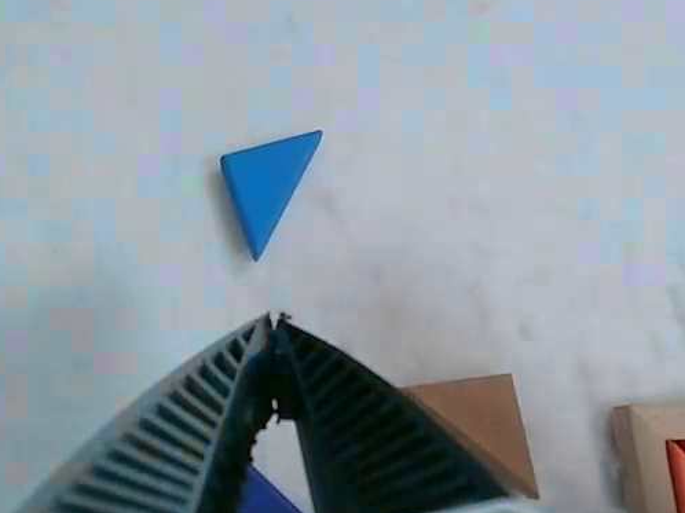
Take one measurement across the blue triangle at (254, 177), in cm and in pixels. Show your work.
Real size ≈ 2.3 cm
Endpoints: (221, 161), (290, 196)
Size in pixels = √((290 − 221)² + (196 − 161)²) = 77 px
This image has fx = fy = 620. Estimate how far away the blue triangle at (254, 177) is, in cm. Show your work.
Distance from the camera = focal length × real size / size in pixels = 620 × 2.3 / 77 = 18.5 cm
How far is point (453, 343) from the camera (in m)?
0.184
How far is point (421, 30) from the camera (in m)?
0.220
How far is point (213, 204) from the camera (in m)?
0.187
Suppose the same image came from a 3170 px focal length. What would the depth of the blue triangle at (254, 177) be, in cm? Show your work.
Distance from the camera = focal length × real size / size in pixels = 3170 × 2.3 / 77 = 94.7 cm
